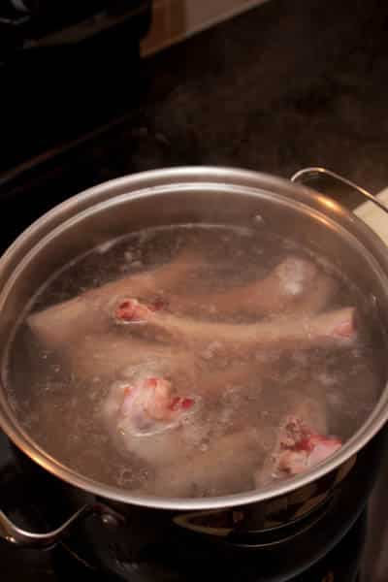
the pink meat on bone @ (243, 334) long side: 16 centimetres.
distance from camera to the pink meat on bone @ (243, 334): 73 centimetres.
